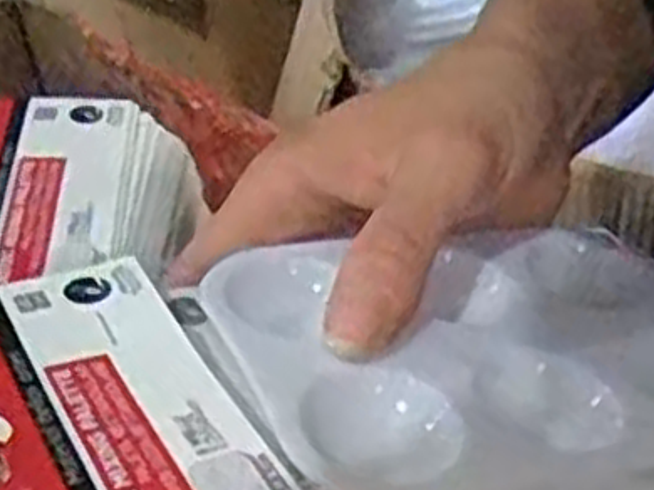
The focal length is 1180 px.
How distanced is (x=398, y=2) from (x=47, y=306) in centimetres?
72.9

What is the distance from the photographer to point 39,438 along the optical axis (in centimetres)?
22.0

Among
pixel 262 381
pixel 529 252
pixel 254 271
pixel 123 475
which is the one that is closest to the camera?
pixel 123 475

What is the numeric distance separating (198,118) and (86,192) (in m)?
0.380

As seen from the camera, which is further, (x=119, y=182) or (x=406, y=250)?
(x=119, y=182)

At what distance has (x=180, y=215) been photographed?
363mm

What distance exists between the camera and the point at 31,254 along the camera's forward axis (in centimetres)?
32.2

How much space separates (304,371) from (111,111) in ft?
0.537

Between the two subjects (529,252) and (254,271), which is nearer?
(254,271)

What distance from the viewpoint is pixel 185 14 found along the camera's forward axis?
1.344 metres

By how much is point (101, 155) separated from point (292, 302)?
4.78 inches

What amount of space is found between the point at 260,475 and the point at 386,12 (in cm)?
77.7

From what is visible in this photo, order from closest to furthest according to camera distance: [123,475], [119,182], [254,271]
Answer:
[123,475] → [254,271] → [119,182]

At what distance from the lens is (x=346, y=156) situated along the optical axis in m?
0.289

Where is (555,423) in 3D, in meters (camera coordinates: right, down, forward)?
(0.050, 0.039, 0.261)

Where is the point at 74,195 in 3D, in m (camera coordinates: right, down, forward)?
(-0.073, -0.014, 0.343)

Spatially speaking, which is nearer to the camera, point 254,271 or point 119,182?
point 254,271

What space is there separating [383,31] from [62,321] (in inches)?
28.49

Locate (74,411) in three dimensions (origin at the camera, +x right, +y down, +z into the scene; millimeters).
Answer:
(-49, 32, 227)

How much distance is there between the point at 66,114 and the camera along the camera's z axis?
0.375m

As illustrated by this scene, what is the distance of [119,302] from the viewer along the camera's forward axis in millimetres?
261

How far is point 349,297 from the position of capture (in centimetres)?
25.3

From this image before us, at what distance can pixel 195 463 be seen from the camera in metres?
0.215
